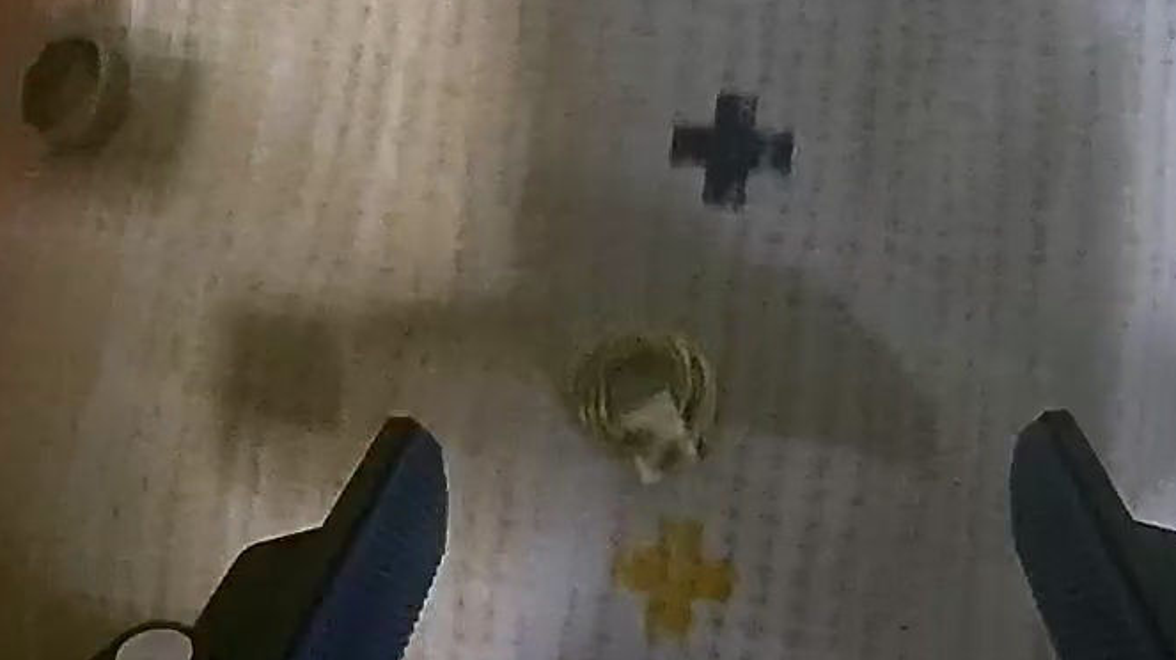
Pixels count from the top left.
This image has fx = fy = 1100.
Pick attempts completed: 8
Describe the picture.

Two dark gripper fingers reach over a pale, faintly striped surface with a coiled ring, a dark cross, a yellow cross and a round object in the top left corner.

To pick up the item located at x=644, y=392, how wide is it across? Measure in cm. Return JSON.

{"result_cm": 1.8}

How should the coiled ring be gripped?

Gently, by its outer sides.

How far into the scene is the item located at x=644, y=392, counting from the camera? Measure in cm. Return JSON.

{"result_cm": 13.7}

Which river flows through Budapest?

The Danube flows through Budapest.

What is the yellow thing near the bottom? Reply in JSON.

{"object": "cross-shaped marker"}

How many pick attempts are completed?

8 pick attempts are completed.

